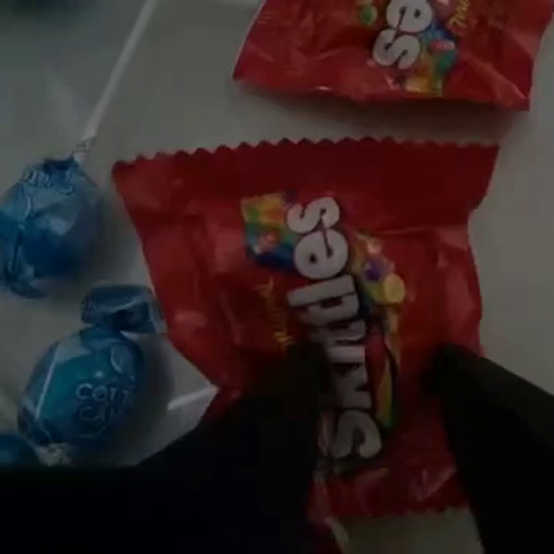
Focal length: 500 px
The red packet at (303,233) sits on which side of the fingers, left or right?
left
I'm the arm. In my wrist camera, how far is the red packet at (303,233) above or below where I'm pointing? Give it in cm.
3 cm up
